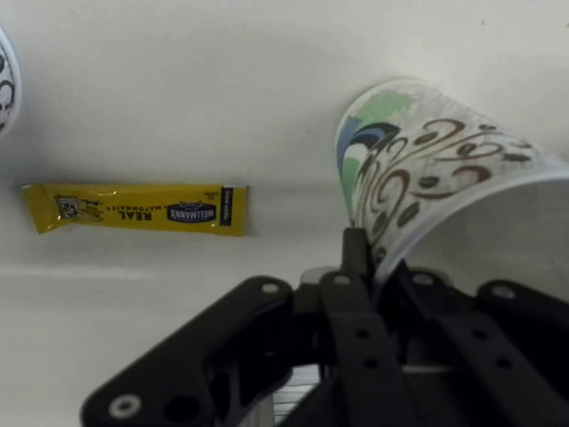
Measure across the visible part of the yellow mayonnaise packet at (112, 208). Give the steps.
Actual span ~ 11.3 cm
Opposite edges: (26, 207), (246, 211)
Apparent span = sqrt((246 - 26)**2 + (211 - 207)**2) = 220 px
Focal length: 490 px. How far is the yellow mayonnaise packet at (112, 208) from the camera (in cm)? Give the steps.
Depth = focal length * actual span / apparent span = 490 * 11.3 / 220 = 25.2 cm
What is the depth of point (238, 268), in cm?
28.8
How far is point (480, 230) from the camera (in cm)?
18.9
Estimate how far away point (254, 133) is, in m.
0.240
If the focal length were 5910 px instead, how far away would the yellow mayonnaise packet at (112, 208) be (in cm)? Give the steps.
Depth = focal length * actual span / apparent span = 5910 * 11.3 / 220 = 303.6 cm
